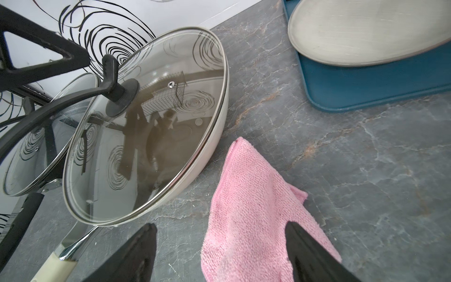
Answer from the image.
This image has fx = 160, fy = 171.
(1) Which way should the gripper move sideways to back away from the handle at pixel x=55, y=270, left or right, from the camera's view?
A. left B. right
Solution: B. right
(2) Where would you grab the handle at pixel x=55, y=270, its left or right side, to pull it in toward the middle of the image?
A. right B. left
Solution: A. right
